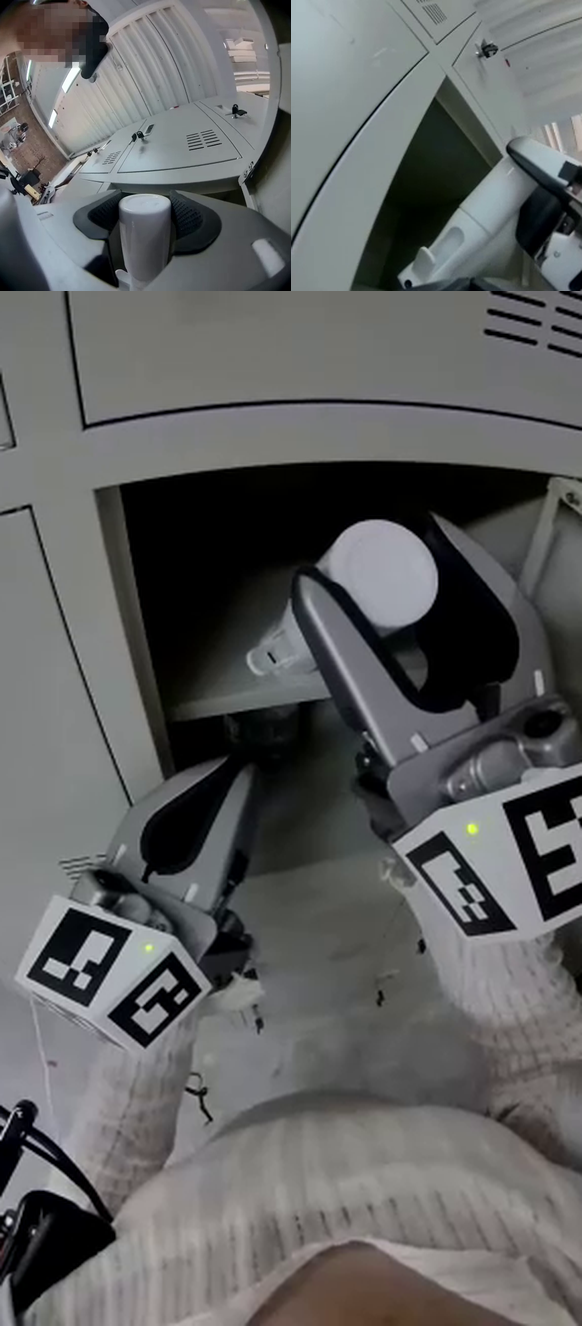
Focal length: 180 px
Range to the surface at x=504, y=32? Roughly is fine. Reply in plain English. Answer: Along the camera's viewing axis, the surface at x=504, y=32 is 54 in out.
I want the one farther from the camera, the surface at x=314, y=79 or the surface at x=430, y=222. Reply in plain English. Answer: Between the surface at x=314, y=79 and the surface at x=430, y=222, the object deeper in the scene is the surface at x=430, y=222.
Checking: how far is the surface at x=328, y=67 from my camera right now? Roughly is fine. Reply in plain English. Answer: Along the camera's viewing axis, the surface at x=328, y=67 is 4 in out.
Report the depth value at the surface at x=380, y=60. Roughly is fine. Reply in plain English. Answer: The picture puts the surface at x=380, y=60 at a depth of 5 in.
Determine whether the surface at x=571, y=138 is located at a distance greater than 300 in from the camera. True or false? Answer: false
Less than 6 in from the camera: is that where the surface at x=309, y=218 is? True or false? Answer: true
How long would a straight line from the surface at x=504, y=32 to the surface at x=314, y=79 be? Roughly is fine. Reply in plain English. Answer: As the crow flies, the surface at x=504, y=32 to the surface at x=314, y=79 is 66 in.
